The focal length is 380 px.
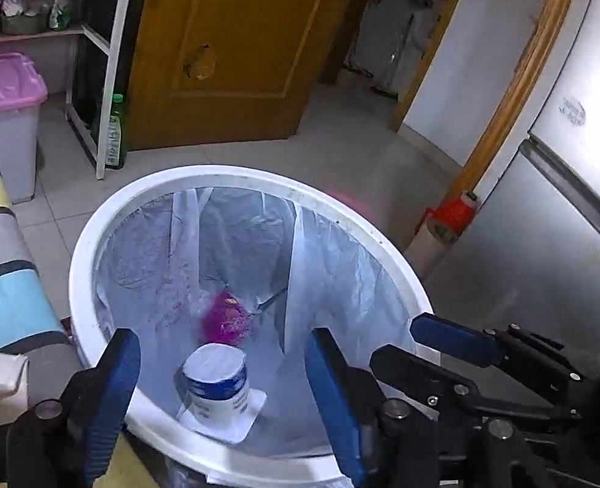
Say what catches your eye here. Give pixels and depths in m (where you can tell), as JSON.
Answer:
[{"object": "blue label", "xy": [216, 385], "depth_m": 0.255}, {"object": "clear bag", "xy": [153, 259]}]

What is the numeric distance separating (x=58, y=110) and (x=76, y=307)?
1.333 meters

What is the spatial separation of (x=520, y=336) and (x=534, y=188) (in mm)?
495

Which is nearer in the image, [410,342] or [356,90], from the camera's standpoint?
[410,342]

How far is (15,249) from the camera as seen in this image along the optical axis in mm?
167

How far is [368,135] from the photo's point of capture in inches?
86.97

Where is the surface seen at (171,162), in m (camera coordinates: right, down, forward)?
(-0.423, -0.274, 1.180)

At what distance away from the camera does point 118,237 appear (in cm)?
22.6

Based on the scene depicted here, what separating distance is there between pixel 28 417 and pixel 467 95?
8.328ft

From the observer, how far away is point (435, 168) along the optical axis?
229.6 centimetres

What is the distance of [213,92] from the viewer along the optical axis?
1.196 m

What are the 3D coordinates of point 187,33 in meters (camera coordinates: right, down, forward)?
(-0.314, -0.642, 0.970)

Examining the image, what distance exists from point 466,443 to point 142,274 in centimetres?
25.4

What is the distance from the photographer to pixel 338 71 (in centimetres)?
276.2

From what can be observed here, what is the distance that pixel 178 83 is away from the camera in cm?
107.4

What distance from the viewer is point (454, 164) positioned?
2.307m

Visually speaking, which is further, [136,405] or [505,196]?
[505,196]

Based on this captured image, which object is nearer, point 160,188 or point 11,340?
point 11,340
